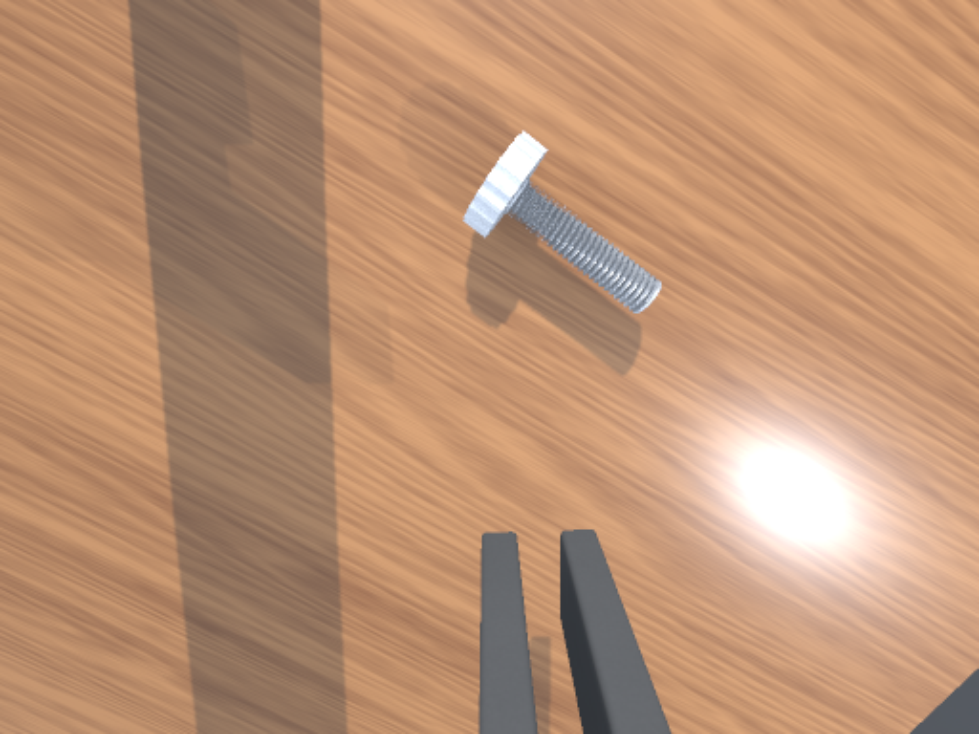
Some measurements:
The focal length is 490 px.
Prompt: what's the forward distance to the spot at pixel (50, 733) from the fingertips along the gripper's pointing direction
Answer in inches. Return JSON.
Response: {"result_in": 2.8}

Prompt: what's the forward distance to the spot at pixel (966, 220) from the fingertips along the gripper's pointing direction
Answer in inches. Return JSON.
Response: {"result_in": 2.3}

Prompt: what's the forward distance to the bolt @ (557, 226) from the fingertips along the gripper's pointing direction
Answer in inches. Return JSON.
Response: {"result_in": 1.7}

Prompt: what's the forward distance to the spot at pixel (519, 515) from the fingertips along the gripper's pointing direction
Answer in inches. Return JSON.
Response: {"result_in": 2.5}

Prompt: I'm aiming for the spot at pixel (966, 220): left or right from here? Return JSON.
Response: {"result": "right"}

